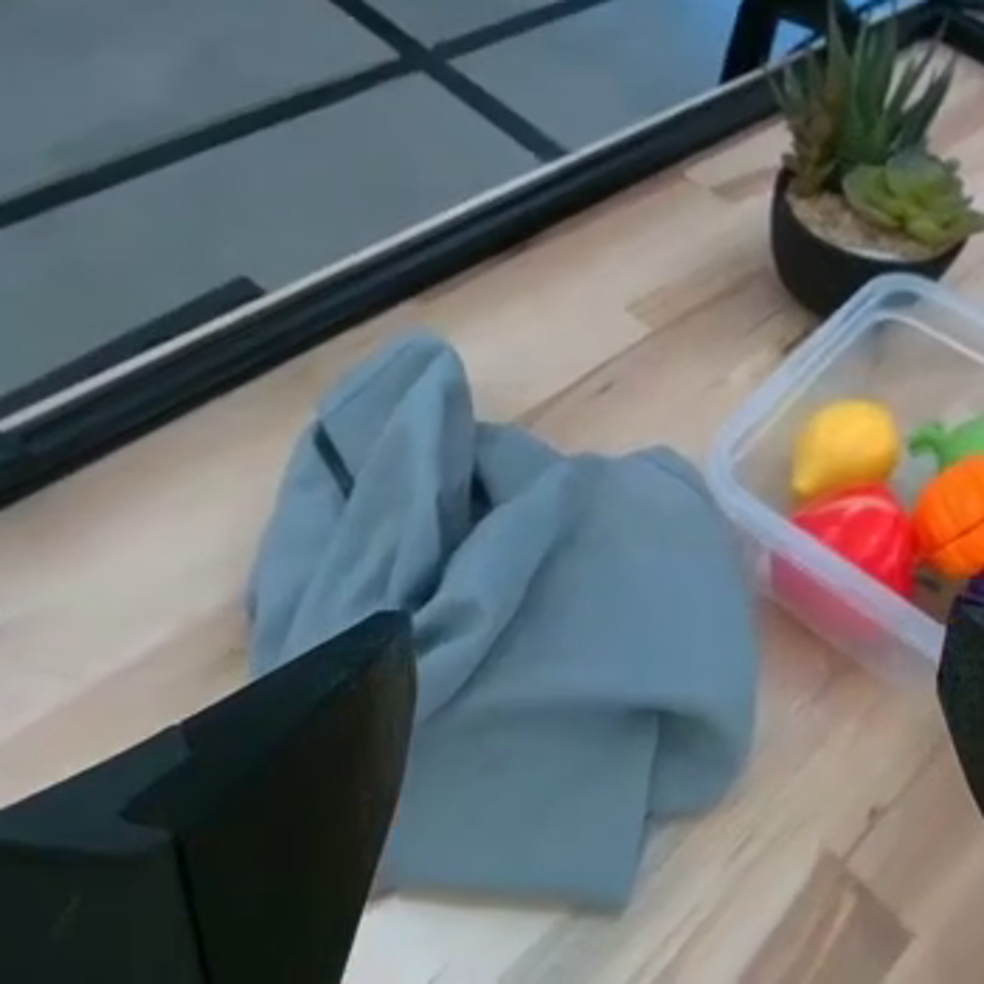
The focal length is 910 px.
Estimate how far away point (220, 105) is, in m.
1.939
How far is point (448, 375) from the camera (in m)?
0.353
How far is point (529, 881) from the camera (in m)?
0.296
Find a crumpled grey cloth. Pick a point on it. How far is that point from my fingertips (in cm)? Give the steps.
Where the fingertips would meet: pixel (672, 646), depth ≈ 11.0 cm
Crumpled grey cloth: pixel (496, 648), depth ≈ 30.7 cm
Ahead = object depth - fingertip depth = 30.7 - 11.0 = 19.7 cm
Right of the fingertips ≈ -4.1 cm
Down from the fingertips ≈ 3.5 cm
Straight-line distance = √(ahead² + right² + down²) = √(19.7² + (-4.1)² + 3.5²) = 20.4 cm
